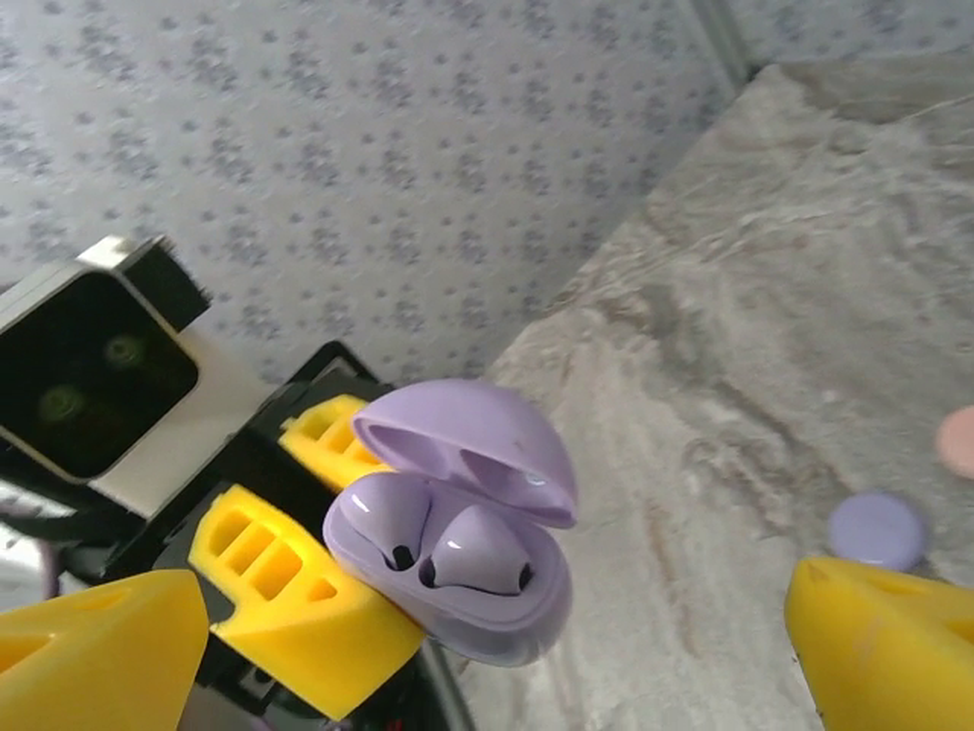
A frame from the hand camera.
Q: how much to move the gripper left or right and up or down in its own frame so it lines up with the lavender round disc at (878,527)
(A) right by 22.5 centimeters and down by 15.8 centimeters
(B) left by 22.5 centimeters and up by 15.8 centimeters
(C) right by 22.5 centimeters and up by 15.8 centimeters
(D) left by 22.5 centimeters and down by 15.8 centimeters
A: A
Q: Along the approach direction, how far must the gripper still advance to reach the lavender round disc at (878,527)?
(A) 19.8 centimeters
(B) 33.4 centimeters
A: A
